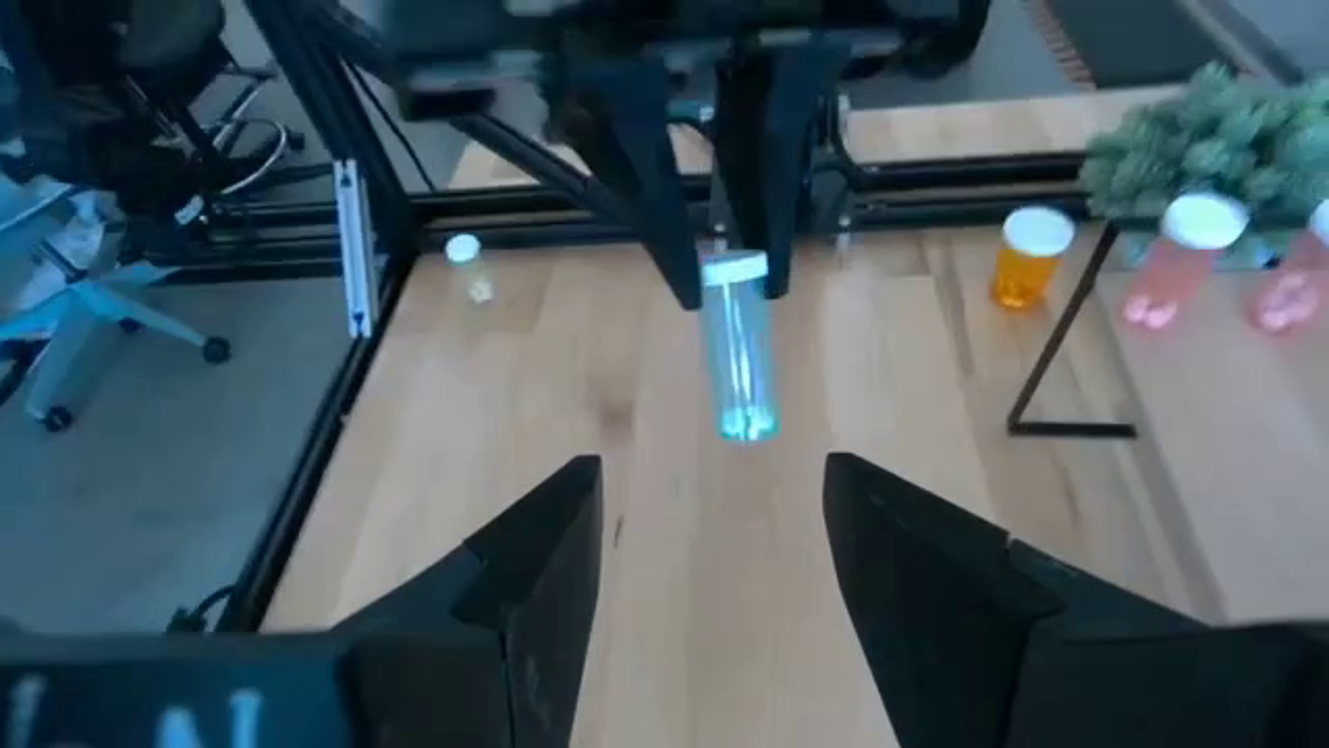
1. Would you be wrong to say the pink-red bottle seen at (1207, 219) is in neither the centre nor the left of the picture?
no
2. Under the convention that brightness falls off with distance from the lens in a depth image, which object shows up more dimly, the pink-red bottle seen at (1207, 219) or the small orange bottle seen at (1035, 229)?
the small orange bottle
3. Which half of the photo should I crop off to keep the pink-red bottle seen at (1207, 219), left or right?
left
